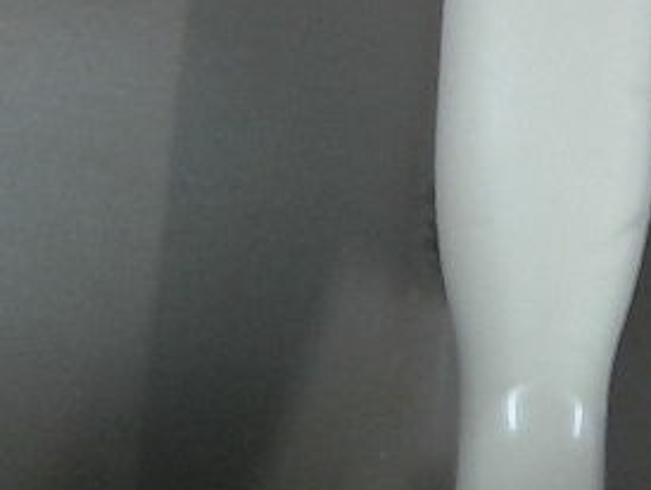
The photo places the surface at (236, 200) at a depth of 21.2 centimeters.
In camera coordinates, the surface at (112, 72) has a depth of 21.4 centimeters.
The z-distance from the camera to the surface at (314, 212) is 21.1 centimeters.
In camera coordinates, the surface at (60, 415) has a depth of 21.2 centimeters.
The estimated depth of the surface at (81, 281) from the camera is 21.3 centimeters.
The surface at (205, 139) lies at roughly 21.3 centimeters from the camera.
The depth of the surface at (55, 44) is 21.5 centimeters.
